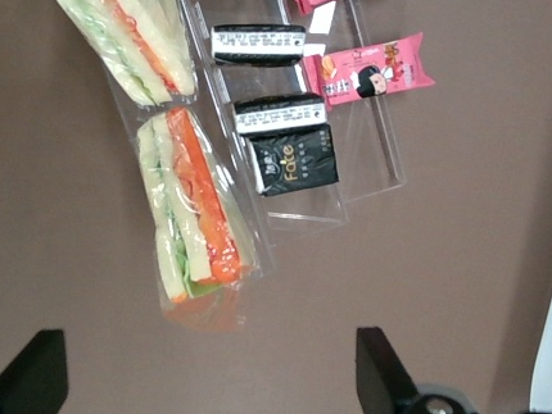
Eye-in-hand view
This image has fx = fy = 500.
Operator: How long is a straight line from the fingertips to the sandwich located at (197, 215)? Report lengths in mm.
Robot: 172
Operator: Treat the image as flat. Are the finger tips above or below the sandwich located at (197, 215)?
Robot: below
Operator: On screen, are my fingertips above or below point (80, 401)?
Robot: above
